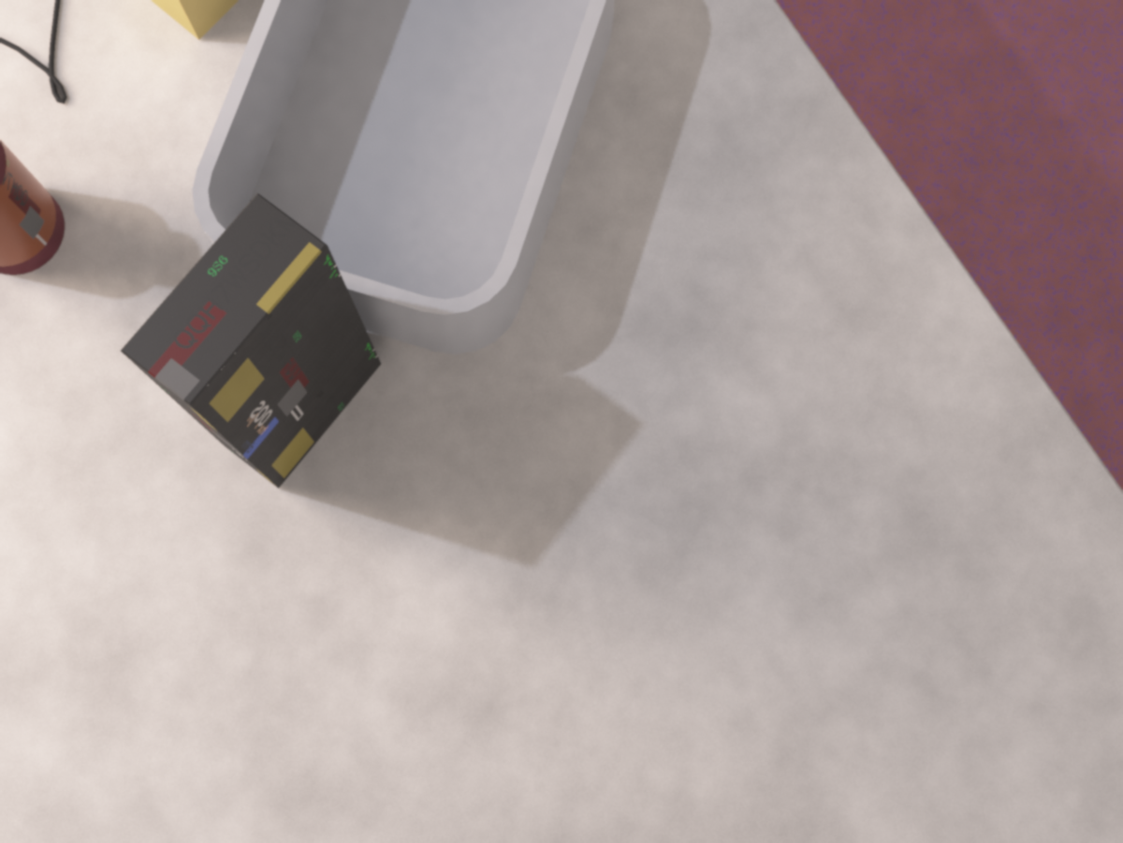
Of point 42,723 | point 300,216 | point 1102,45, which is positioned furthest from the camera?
point 1102,45

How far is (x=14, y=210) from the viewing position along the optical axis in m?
0.714

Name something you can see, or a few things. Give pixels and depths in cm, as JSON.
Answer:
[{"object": "box", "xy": [259, 341], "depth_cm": 58.5}]

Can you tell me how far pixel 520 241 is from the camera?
701 mm

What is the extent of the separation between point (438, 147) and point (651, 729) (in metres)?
0.338

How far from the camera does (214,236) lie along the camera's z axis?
2.301ft

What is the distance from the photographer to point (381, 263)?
77.0cm

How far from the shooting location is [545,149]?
2.338 ft

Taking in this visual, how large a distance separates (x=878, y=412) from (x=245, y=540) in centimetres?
34.4

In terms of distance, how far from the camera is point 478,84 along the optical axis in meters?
0.795

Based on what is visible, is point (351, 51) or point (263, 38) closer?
point (263, 38)

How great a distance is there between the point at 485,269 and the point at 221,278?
0.716 feet

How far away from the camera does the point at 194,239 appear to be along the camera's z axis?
776 mm

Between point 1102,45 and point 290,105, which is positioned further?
point 1102,45

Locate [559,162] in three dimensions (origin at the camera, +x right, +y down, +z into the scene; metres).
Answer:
(-0.001, -0.137, 0.744)

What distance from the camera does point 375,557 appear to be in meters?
0.737

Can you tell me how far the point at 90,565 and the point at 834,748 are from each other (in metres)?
0.397

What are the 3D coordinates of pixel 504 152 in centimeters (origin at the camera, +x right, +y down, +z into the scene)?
(-3.2, -15.1, 78.6)
